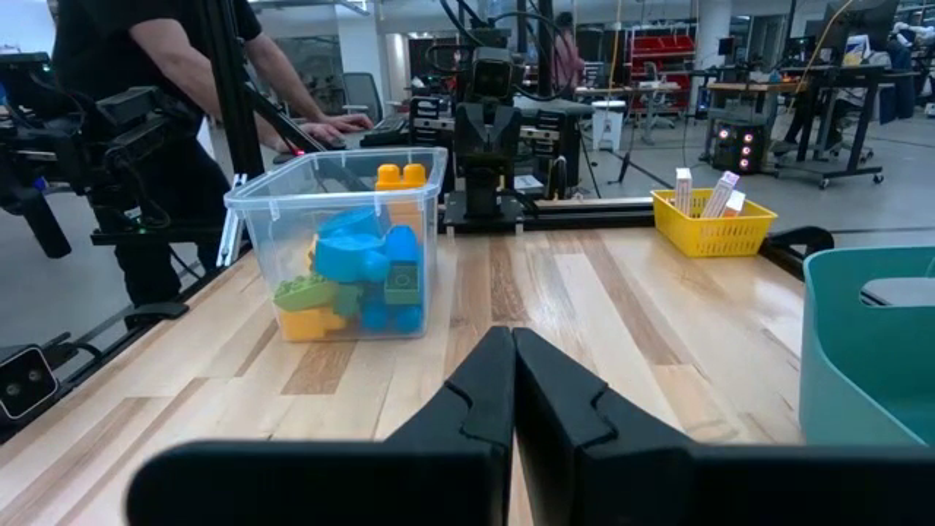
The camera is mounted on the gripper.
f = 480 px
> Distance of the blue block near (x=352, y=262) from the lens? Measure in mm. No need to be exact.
427 mm or so.
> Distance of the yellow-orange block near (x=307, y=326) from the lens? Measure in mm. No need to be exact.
460 mm or so.
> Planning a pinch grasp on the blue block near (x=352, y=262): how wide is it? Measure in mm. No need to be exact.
Probably around 44 mm.
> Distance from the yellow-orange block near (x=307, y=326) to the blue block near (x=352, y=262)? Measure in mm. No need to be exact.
That's roughly 87 mm.
